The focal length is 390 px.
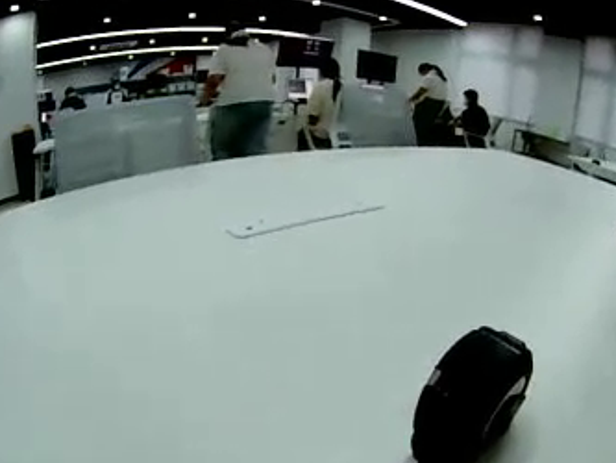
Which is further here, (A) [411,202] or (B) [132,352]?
(A) [411,202]

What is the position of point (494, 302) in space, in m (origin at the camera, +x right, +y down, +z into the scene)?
(0.210, 0.077, 0.402)

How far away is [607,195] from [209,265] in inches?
53.18

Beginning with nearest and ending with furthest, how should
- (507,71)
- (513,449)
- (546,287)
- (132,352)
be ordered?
1. (513,449)
2. (132,352)
3. (546,287)
4. (507,71)

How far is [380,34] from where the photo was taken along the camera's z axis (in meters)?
7.072

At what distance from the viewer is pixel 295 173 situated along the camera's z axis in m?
0.974

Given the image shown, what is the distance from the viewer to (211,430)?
0.791 feet

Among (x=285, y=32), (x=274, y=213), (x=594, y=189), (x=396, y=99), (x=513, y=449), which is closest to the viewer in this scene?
(x=513, y=449)

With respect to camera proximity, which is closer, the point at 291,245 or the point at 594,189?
the point at 291,245

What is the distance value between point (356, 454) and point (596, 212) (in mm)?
984

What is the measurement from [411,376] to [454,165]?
3.394ft

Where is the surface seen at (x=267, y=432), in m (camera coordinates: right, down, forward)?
(-0.031, 0.133, 0.240)

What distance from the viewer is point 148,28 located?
569.8 cm

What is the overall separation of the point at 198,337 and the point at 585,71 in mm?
6508

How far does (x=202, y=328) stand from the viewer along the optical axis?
355 millimetres

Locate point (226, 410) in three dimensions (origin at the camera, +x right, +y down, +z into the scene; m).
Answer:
(-0.062, 0.126, 0.260)

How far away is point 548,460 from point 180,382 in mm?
284

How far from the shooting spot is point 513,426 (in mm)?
232

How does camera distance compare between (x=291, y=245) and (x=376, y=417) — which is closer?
(x=376, y=417)

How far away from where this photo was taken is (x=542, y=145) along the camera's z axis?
488.9cm

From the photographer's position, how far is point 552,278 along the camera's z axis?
1.513ft

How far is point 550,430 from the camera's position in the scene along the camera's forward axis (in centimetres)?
22.3

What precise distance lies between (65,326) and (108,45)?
24.329 ft
